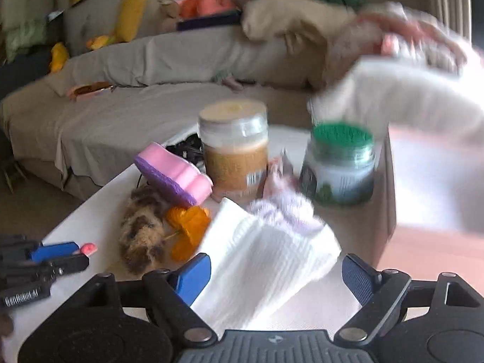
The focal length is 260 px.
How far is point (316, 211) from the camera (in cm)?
28.9
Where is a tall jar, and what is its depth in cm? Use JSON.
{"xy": [233, 128], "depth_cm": 25.1}
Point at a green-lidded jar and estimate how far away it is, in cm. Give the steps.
Location: (337, 169)
Opposite edges: (303, 162), (374, 164)
Size in the image = √((374 − 303)² + (164 − 162)²) = 71 px
Physical size ≈ 7.4 cm
Distance = focal length × physical size ÷ size in the image = 260 × 7.4 ÷ 71 = 27.1 cm
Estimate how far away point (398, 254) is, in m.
0.187
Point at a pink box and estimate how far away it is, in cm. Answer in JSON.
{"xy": [453, 209], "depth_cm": 28.4}
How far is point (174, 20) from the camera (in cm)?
107.2
